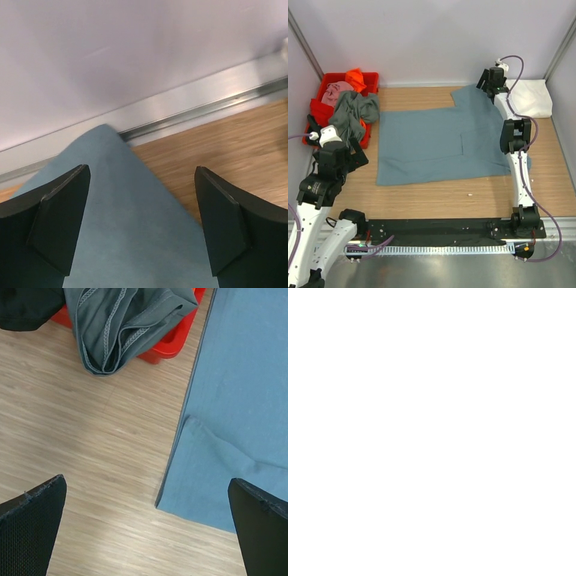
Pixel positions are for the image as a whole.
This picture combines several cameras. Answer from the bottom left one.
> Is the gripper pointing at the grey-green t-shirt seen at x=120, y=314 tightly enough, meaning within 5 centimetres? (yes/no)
yes
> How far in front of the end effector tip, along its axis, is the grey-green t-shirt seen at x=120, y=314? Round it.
roughly 0.19 metres
